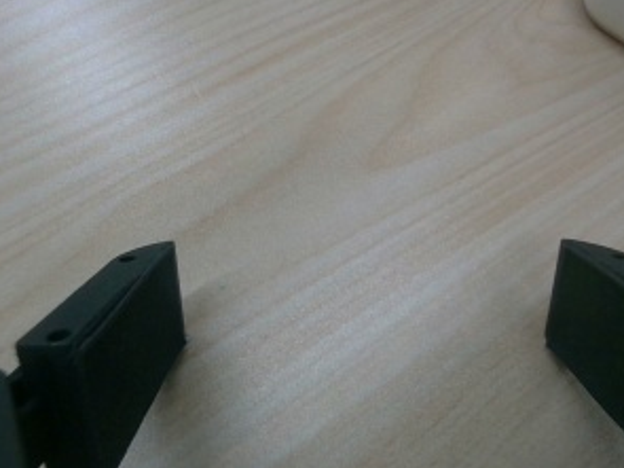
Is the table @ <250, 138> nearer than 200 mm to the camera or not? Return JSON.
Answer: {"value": true}
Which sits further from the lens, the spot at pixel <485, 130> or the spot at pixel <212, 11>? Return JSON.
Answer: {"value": "spot at pixel <212, 11>"}
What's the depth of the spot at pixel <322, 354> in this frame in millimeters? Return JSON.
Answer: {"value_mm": 102}
